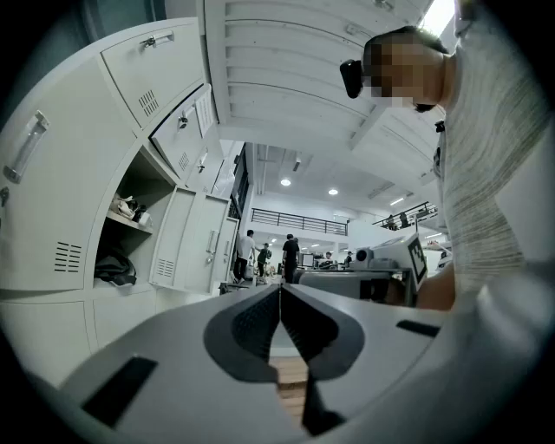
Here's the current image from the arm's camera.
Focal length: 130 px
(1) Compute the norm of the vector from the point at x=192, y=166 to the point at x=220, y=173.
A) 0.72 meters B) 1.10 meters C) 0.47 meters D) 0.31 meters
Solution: C
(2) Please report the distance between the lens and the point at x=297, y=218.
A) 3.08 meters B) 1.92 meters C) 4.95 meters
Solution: C
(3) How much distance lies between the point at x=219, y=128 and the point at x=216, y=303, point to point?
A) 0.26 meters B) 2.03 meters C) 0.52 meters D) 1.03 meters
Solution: B
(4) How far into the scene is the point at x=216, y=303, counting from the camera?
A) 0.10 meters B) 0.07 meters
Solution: B
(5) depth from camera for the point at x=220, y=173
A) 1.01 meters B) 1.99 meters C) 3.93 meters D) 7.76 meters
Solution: A
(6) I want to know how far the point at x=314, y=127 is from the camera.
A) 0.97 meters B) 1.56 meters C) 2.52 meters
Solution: B
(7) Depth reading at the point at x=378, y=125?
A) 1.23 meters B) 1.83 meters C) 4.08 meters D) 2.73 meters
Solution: A
